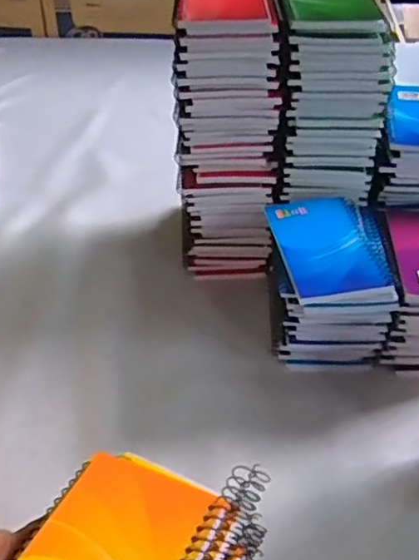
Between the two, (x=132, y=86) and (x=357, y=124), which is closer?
(x=357, y=124)

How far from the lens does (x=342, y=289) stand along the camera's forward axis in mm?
516

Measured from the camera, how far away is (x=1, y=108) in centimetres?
102.5

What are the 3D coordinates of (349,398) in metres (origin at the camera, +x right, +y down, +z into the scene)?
(0.129, 0.109, 0.578)

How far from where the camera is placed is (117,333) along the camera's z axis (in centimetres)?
62.8

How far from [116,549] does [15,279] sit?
17.35 inches

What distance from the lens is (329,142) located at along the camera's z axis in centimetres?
59.5

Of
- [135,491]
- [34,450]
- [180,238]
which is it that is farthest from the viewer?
[180,238]

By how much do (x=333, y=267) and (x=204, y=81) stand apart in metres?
0.20

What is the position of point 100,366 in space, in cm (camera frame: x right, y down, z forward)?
(-10.4, 8.2, 59.8)

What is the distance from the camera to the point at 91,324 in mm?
639

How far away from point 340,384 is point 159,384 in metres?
0.17

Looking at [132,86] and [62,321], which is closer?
[62,321]

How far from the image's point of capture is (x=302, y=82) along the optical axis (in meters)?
0.56

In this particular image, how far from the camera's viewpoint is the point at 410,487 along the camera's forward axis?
0.51m

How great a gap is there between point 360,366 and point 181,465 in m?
0.20

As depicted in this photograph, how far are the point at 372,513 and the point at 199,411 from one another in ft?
0.55

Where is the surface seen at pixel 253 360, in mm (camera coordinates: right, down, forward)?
(42, 77, 603)

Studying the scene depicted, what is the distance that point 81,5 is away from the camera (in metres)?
1.28

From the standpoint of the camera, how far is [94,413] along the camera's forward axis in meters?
0.56

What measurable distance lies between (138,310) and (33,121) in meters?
0.51

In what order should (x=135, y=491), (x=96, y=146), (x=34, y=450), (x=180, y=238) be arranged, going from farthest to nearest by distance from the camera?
(x=96, y=146) → (x=180, y=238) → (x=34, y=450) → (x=135, y=491)

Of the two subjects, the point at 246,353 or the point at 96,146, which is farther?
the point at 96,146
